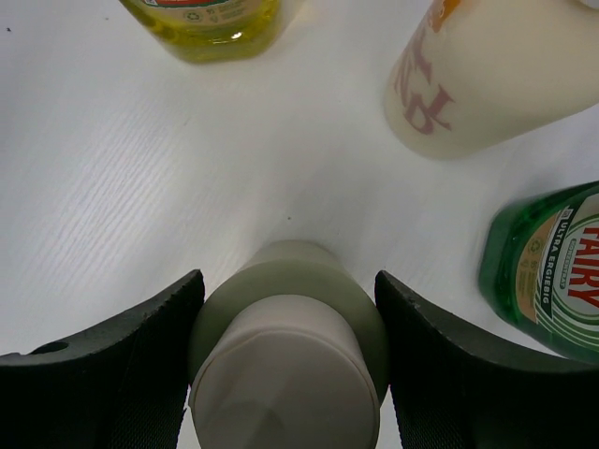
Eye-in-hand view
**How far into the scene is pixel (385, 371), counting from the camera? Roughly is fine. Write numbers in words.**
twelve centimetres

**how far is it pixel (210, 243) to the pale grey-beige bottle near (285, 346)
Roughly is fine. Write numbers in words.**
sixteen centimetres

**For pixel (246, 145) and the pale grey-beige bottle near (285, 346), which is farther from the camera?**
pixel (246, 145)

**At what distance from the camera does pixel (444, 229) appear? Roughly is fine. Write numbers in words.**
twenty-four centimetres

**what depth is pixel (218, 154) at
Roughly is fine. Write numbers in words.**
twenty-four centimetres

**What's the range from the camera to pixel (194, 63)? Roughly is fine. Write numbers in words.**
twenty-four centimetres

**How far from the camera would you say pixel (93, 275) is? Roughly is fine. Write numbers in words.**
twenty-four centimetres

